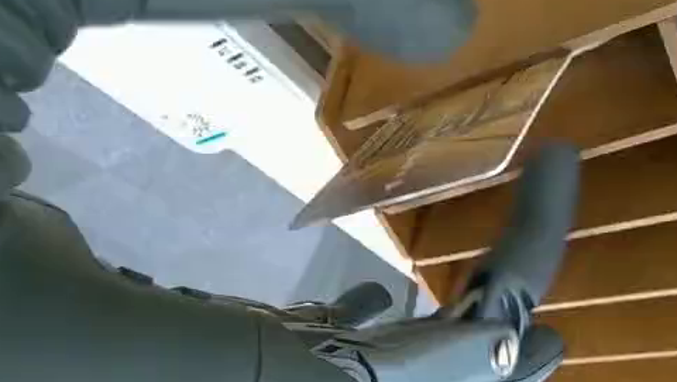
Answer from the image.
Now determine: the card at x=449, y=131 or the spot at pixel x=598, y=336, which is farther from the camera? The spot at pixel x=598, y=336
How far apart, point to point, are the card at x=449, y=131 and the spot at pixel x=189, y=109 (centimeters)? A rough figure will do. 16 centimeters
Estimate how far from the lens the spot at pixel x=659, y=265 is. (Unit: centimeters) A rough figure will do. 17 centimeters
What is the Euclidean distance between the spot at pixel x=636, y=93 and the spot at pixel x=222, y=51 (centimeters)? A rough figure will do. 15 centimeters
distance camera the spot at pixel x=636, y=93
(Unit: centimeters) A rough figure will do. 16 centimeters
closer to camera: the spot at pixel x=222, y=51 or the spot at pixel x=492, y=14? The spot at pixel x=492, y=14
